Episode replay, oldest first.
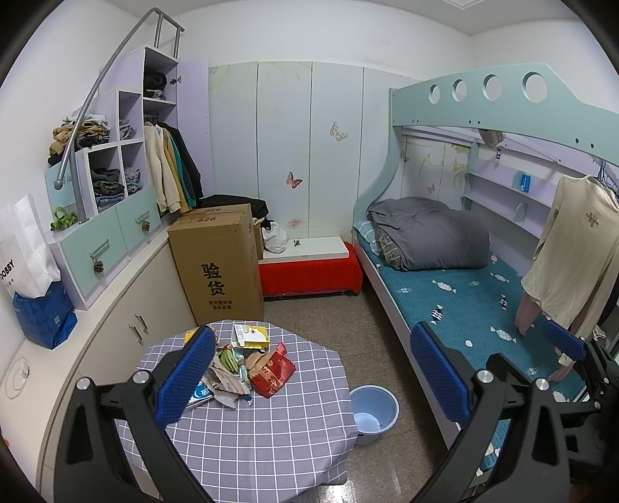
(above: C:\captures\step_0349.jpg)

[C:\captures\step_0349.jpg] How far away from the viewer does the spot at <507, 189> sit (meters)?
~1.381 metres
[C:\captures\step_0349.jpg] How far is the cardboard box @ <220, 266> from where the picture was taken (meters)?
~1.256 metres
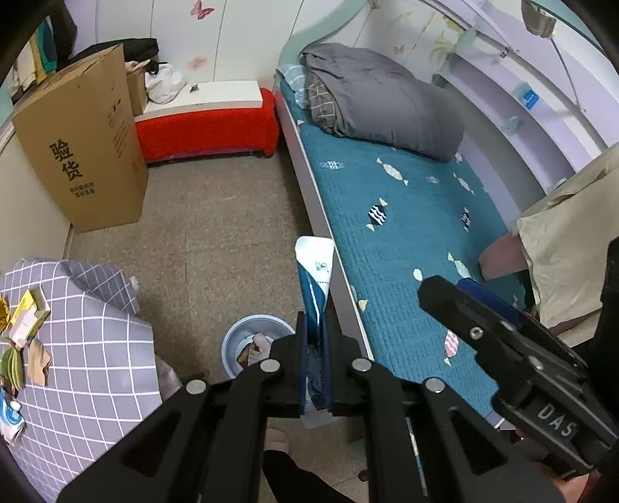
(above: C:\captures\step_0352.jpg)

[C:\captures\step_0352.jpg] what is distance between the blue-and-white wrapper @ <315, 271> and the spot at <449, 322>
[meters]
~0.070 metres
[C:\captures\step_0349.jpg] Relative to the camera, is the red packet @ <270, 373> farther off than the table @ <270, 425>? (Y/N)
Y
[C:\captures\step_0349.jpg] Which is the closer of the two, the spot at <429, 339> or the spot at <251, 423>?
The spot at <429, 339>
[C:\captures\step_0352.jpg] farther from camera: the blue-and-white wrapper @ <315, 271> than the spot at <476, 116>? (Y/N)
N
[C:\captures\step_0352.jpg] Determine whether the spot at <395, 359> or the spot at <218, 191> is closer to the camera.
The spot at <395, 359>
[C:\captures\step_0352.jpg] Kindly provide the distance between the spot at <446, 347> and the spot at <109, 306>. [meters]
~0.833 metres
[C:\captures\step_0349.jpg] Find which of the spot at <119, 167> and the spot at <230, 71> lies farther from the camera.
The spot at <230, 71>
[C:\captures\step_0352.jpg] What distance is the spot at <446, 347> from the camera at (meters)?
~0.628 metres
